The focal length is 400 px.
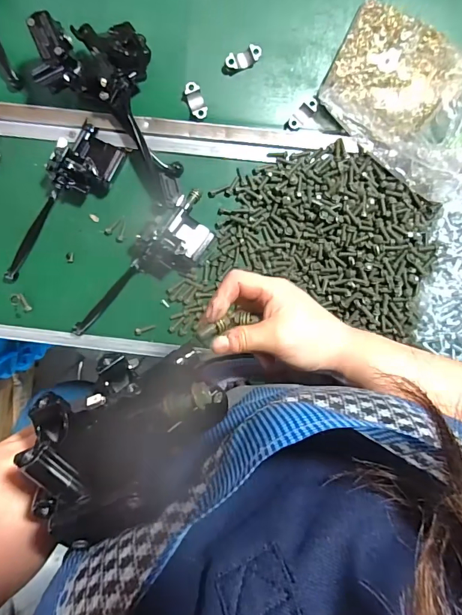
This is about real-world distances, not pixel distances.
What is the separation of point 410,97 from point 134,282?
0.403 metres

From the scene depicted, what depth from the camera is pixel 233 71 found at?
18.26 inches

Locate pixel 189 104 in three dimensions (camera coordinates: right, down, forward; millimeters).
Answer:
(-51, -254, 467)

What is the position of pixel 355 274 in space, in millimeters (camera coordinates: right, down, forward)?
(151, -43, 486)

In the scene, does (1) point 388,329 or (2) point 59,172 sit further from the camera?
(1) point 388,329

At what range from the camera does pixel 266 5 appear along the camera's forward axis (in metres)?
0.455

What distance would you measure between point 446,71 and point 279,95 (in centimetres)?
19.0

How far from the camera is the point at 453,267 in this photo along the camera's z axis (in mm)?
473

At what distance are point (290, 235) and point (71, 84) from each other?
320mm

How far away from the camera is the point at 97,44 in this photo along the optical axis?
421 mm

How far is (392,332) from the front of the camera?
1.663 feet

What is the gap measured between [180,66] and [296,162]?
0.187m

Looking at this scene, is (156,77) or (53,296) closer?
(156,77)

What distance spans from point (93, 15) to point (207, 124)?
0.195m

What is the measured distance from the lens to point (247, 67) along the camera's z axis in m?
0.461

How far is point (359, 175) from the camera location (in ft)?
1.554

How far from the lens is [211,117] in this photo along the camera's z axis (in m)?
0.474

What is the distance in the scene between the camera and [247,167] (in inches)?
19.26

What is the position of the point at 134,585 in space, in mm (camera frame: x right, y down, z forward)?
(-37, 105, 161)

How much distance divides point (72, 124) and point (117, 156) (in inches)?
3.06

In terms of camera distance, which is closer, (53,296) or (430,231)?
(430,231)
